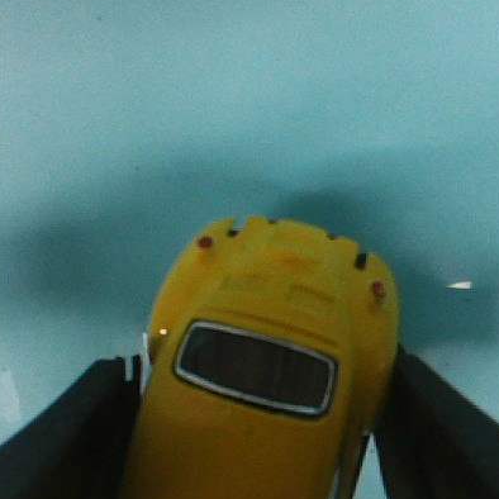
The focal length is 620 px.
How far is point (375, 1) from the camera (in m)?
0.145
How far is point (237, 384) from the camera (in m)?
0.098
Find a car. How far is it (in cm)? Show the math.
Location: (271, 337)
Edge pixels: (144, 393), (368, 433)
Apparent span = √((368 − 144)² + (433 − 393)²) = 228 px
Physical span ≈ 3.9 cm
Distance = focal length × physical span ÷ apparent span = 620 × 3.9 ÷ 228 = 10.6 cm
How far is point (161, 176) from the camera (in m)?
0.154
